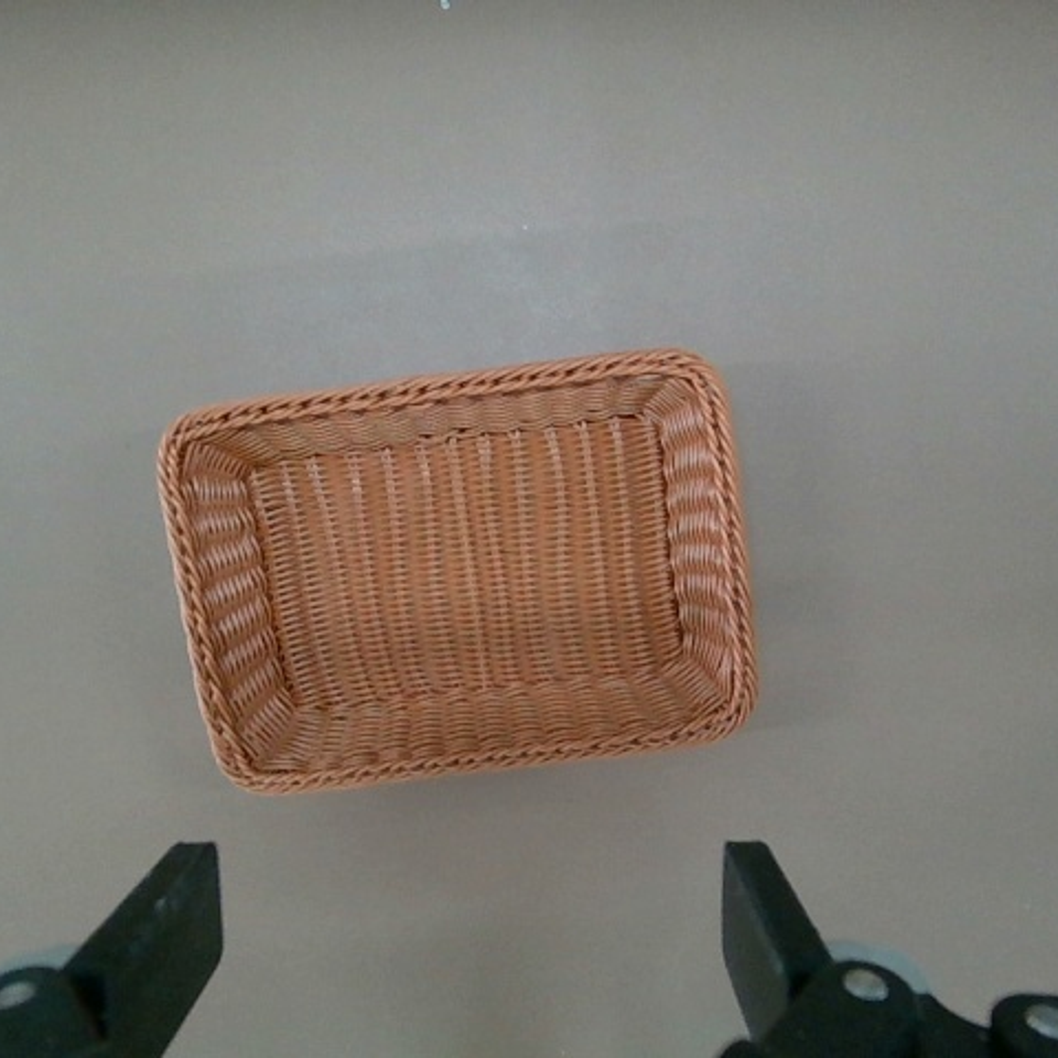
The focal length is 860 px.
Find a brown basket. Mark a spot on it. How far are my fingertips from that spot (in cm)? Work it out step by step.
Where the fingertips would meet: pixel (473, 861), depth ≈ 16.4 cm
Brown basket: pixel (724, 552), depth ≈ 50.4 cm
Forward = object depth - fingertip depth = 50.4 - 16.4 = 34.0 cm
Right of the fingertips ≈ 12.7 cm
Down from the fingertips ≈ -5.4 cm
Straight-line distance = √(forward² + right² + down²) = √(34.0² + 12.7² + (-5.4)²) = 36.7 cm
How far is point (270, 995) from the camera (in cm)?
61.9
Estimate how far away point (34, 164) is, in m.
0.54
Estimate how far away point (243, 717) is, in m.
0.53
